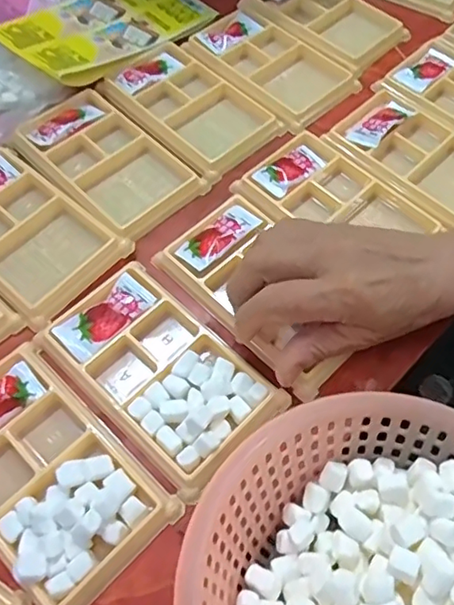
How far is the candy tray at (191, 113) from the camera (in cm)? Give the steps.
Opposite edges: (134, 60), (250, 155)
Actual size ≈ 11.9 cm
Size in pixels = √((250 - 134)² + (155 - 60)²) = 150 px
Focal length ≈ 560 px
Depth = focal length · actual size / size in pixels = 560 · 11.9 / 150 = 44.4 cm
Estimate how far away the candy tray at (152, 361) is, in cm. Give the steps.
Opposite edges: (85, 297), (235, 447)
Actual size ≈ 12.2 cm
Size in pixels = √((235 - 85)² + (447 - 297)²) = 212 px
Depth = focal length · actual size / size in pixels = 560 · 12.2 / 212 = 32.2 cm
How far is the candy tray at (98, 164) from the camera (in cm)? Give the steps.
Opposite edges: (40, 113), (168, 217)
Actual size ≈ 12.0 cm
Size in pixels = √((168 - 40)² + (217 - 113)²) = 165 px
Depth = focal length · actual size / size in pixels = 560 · 12.0 / 165 = 40.7 cm
